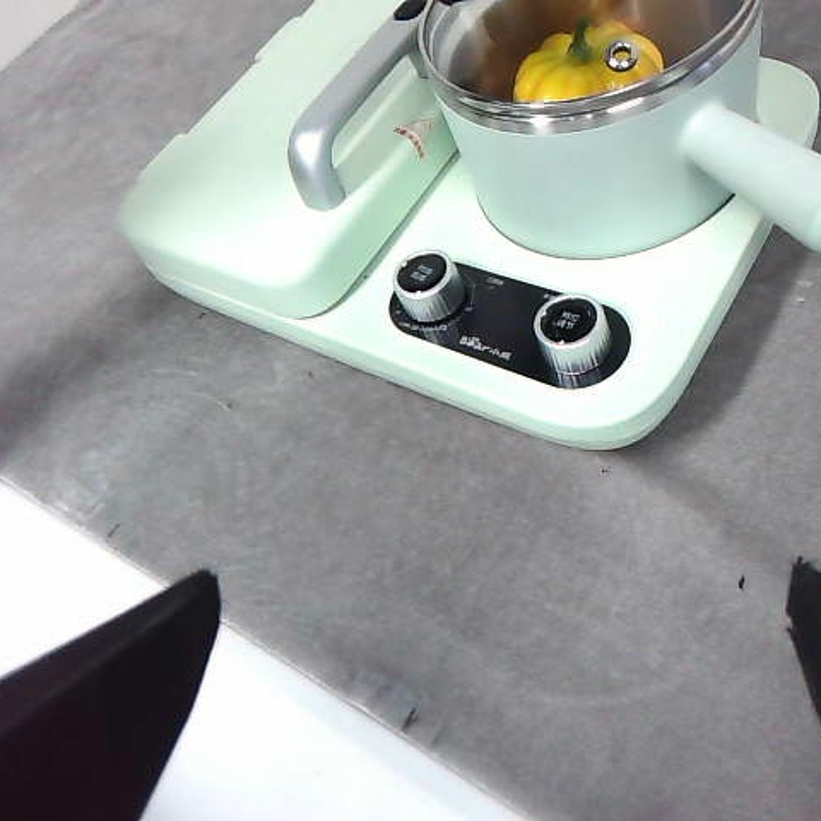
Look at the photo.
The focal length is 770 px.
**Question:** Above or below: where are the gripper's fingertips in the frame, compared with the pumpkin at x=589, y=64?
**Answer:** The gripper's fingertips appear below the pumpkin at x=589, y=64 in the frame.

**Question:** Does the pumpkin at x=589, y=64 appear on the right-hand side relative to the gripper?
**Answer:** yes

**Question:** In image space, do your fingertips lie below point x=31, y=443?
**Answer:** Yes.

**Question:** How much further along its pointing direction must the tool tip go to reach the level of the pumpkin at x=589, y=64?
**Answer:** About 0.321m along the axis.

